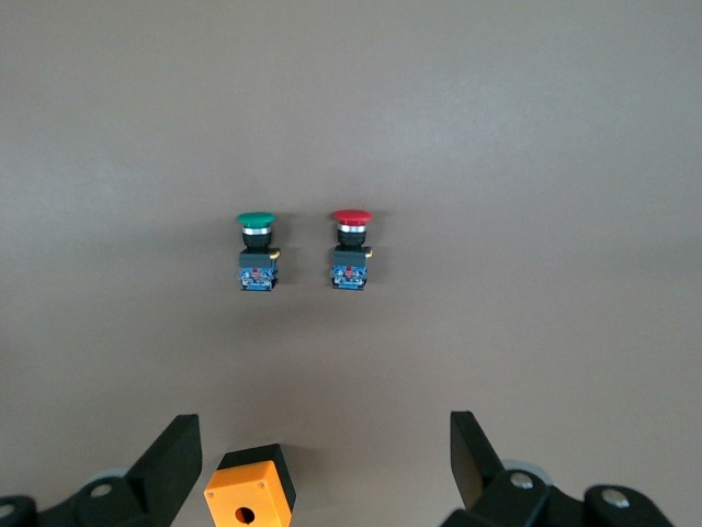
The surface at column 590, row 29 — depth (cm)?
Roughly 39.3cm from the viewpoint.
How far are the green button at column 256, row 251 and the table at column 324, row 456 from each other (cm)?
approx 26.2cm
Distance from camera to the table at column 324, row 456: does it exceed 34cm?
Yes
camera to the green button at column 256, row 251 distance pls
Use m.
That's 0.440m.
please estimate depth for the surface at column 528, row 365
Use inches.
18.4in from the camera.
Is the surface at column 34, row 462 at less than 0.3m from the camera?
No
